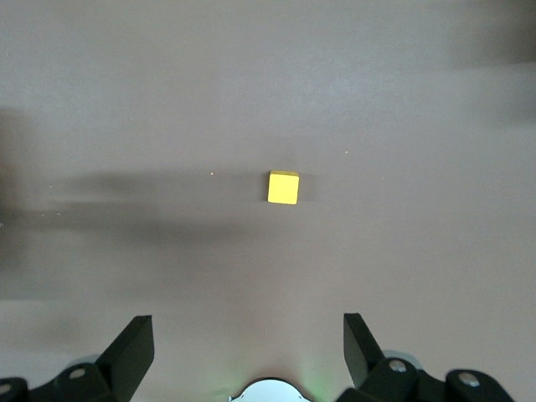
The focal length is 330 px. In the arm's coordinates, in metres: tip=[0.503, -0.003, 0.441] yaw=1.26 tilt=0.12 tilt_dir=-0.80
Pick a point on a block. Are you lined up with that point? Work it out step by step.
Block: at (283, 186)
Where the gripper would land: (274, 184)
Offset right in the image ~ 0.015 m
Offset up in the image ~ -0.002 m
Image right, in the arm's axes = (cos(yaw), sin(yaw)) = (cos(1.26), sin(1.26)) = (0.306, 0.952)
Image up, in the arm's axes = (-sin(yaw), cos(yaw)) = (-0.952, 0.306)
Move = offset right * image right + offset up * image up = 0.015 * (0.306, 0.952) + (-0.002) * (-0.952, 0.306) = (0.006, 0.014) m
Target = tip + move = (0.503, -0.003) + (0.006, 0.014) = (0.509, 0.011) m
Distance to move = sqrt(0.006**2 + 0.014**2) = 0.015 m
Lined up (within 0.02 m)? 0.015 < 0.02, so yes
